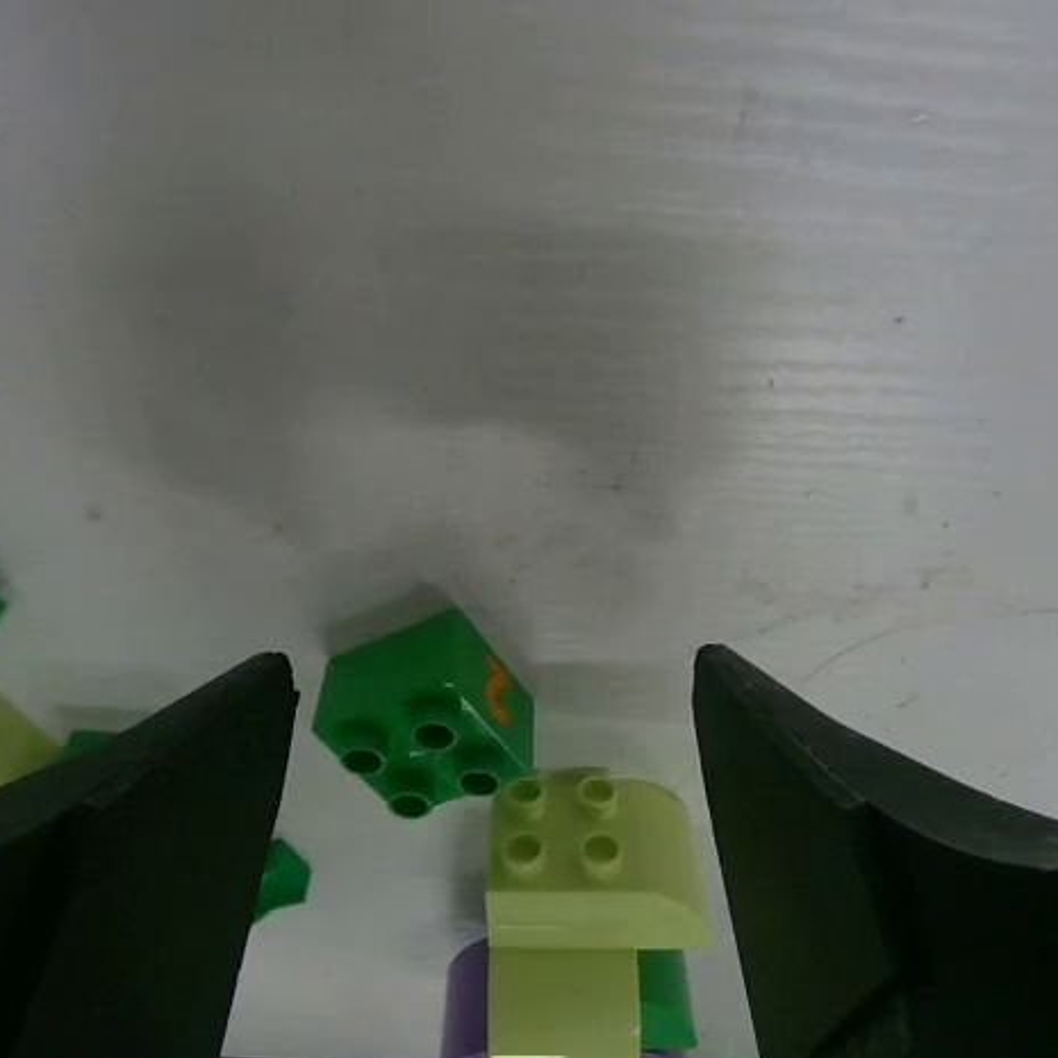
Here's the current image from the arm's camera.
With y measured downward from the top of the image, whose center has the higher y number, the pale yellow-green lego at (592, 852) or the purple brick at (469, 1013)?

The purple brick.

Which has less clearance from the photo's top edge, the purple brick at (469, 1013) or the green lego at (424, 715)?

The green lego.

